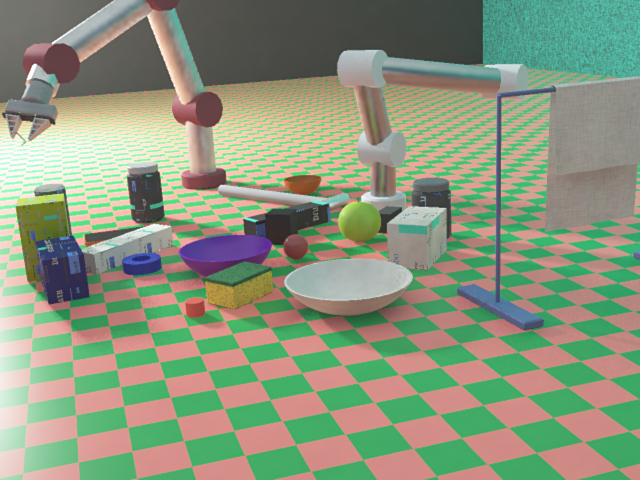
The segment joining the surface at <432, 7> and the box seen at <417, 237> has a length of 4.10 meters.
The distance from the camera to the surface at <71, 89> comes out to 4.55 meters.
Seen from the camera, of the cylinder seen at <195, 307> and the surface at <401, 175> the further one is the surface at <401, 175>.
